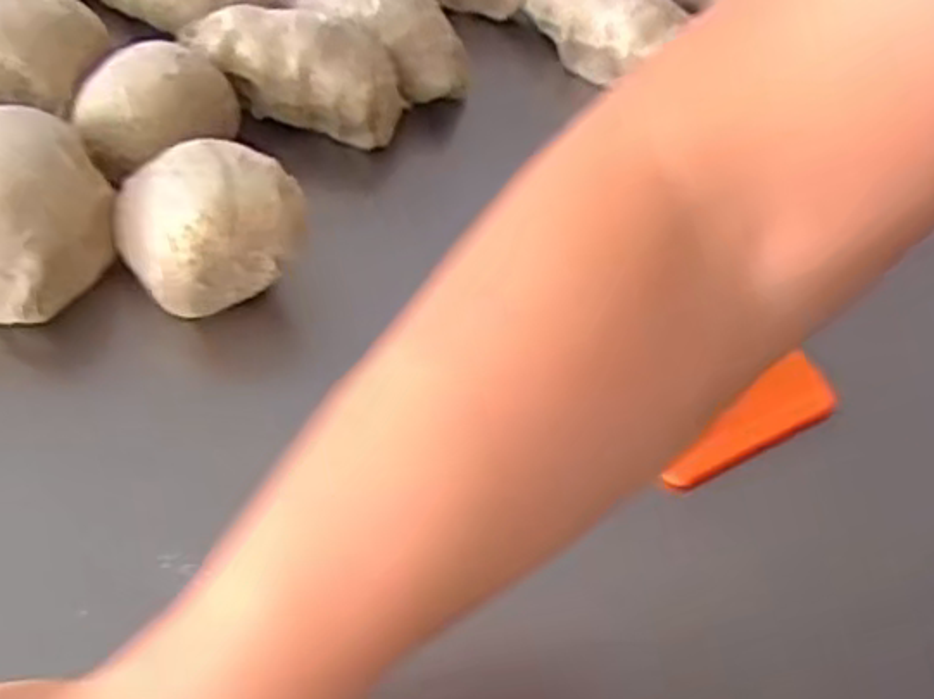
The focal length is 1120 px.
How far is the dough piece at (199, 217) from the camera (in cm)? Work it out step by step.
Endpoints: (114, 225), (305, 225)
Real size: about 9.2 cm
Size in the image = 305 - 114 = 191 px
Depth = focal length * real size / size in the image = 1120 * 9.2 / 191 = 53.9 cm
